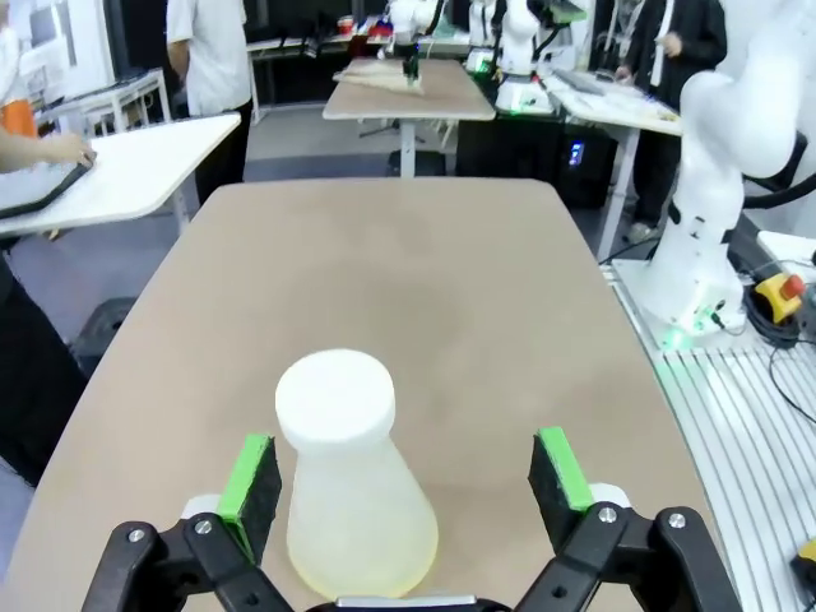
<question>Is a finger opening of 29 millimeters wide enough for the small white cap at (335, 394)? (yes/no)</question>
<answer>No</answer>
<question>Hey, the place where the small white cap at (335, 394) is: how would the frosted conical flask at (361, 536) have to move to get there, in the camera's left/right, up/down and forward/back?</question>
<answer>Left: 7 millimeters, up: 80 millimeters and back: 26 millimeters</answer>
